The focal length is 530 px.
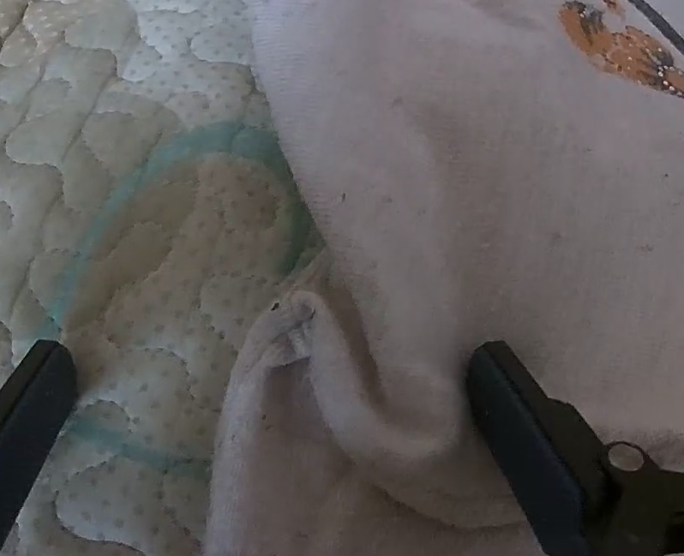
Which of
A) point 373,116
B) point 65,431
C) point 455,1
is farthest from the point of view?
point 455,1

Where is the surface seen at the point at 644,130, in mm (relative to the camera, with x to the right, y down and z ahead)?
(104, -45, 152)

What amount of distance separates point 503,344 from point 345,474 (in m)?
0.044

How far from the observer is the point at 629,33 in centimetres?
18.0

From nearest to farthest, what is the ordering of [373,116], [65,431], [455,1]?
[65,431]
[373,116]
[455,1]

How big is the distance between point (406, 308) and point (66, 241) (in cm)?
8.6

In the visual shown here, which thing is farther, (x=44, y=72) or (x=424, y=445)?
(x=44, y=72)

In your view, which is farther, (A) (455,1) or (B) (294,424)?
(A) (455,1)

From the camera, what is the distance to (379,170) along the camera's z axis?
4.73 inches

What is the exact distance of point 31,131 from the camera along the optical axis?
0.426ft

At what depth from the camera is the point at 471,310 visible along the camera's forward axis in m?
0.121

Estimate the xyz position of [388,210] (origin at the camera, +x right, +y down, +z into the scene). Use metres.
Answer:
(0.011, -0.015, 0.118)

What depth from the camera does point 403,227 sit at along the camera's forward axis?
4.65 inches

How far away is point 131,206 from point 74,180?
0.019 metres

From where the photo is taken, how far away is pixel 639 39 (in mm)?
179

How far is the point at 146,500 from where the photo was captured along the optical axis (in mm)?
102

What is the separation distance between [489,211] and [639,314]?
0.174 feet

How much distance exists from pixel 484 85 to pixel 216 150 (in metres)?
0.078

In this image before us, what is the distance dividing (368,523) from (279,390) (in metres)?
0.036

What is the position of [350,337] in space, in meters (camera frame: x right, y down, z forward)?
(0.002, 0.013, 0.111)

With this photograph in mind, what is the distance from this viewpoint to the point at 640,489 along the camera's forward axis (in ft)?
0.224

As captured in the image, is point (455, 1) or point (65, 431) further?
point (455, 1)

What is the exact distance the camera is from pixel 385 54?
0.431 feet
